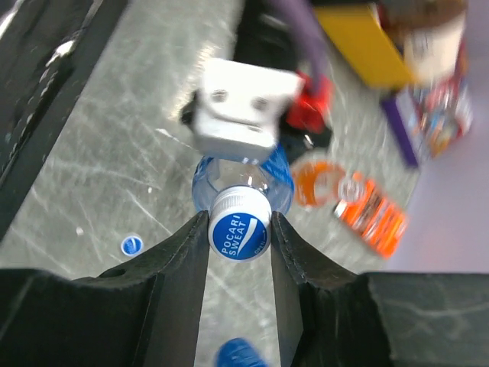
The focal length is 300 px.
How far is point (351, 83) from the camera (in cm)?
60.2
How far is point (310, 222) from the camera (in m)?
0.591
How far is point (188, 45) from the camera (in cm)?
44.6
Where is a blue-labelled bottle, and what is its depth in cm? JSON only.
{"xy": [240, 194], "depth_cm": 14.3}
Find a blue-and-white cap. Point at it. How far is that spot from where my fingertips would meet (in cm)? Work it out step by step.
Where the fingertips would meet: pixel (239, 219), depth ≈ 14.9 cm
Blue-and-white cap: pixel (240, 225), depth ≈ 13.8 cm
Ahead = object depth - fingertip depth = 13.8 - 14.9 = -1.1 cm
Right of the fingertips ≈ 0.1 cm
Down from the fingertips ≈ 0.1 cm
Total distance = sqrt(ahead^2 + right^2 + down^2) = sqrt((-1.1)^2 + 0.1^2 + 0.1^2) = 1.1 cm
